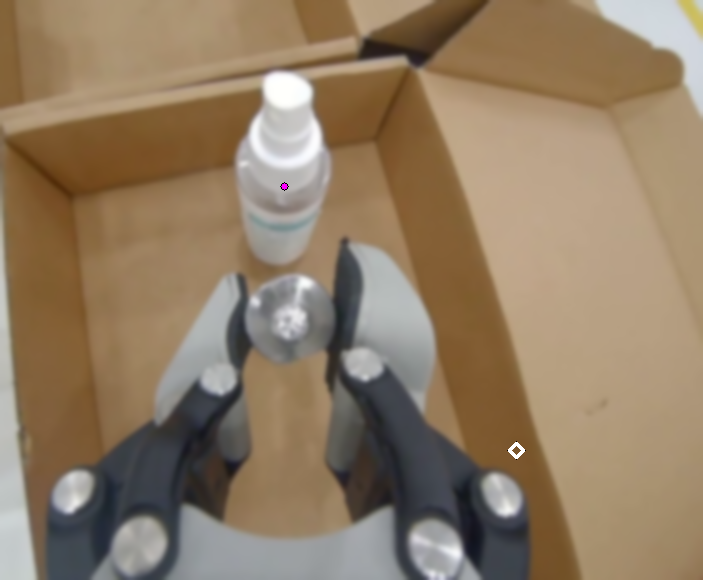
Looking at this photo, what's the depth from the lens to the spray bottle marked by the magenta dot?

Approx. 14.7 centimeters.

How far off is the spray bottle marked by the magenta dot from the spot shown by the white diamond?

Approx. 16.6 centimeters.

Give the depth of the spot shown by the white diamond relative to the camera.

Approx. 20.0 centimeters.

